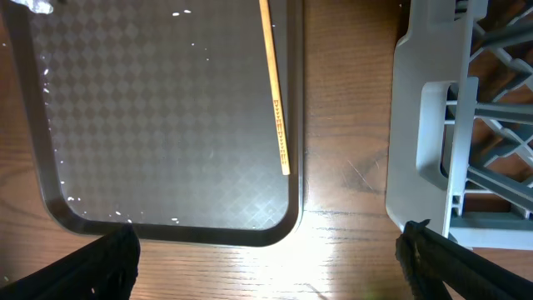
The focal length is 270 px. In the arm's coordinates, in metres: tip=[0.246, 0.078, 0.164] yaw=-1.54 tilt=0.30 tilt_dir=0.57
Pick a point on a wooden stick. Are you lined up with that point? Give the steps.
Wooden stick: pixel (286, 171)
Spot straight below the gripper: (293, 154)
Gap right in the picture ≈ -0.007 m
Gap up in the picture ≈ -0.017 m
Picture right, in the arm's axes = (cos(yaw), sin(yaw)) = (cos(-1.54), sin(-1.54)) = (0.031, -1.000)
Picture up, in the arm's axes = (-sin(yaw), cos(yaw)) = (1.000, 0.031)
Move = gap right × picture right + gap up × picture up = -0.007 × (0.031, -1.000) + (-0.017) × (1.000, 0.031) = (-0.017, 0.006) m
Target = tip + move = (0.246, 0.078) + (-0.017, 0.006) = (0.229, 0.084) m
Length of the move = √((-0.017)² + 0.006²) = 0.018 m
Lined up (within 0.02 m)? 0.018 < 0.02, so yes
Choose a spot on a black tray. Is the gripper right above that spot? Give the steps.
Black tray: pixel (143, 71)
Spot straight below the gripper: (293, 154)
Gap right in the picture ≈ -0.152 m
Gap up in the picture ≈ 0.081 m
Picture right, in the arm's axes = (cos(yaw), sin(yaw)) = (cos(-1.54), sin(-1.54)) = (0.031, -1.000)
Picture up, in the arm's axes = (-sin(yaw), cos(yaw)) = (1.000, 0.031)
Move = gap right × picture right + gap up × picture up = -0.152 × (0.031, -1.000) + 0.081 × (1.000, 0.031) = (0.076, 0.155) m
Target = tip + move = (0.246, 0.078) + (0.076, 0.155) = (0.322, 0.233) m
Length of the move = √(0.076² + 0.155²) = 0.173 m
Lined up (within 0.02 m)? 0.173 ≥ 0.02, so no
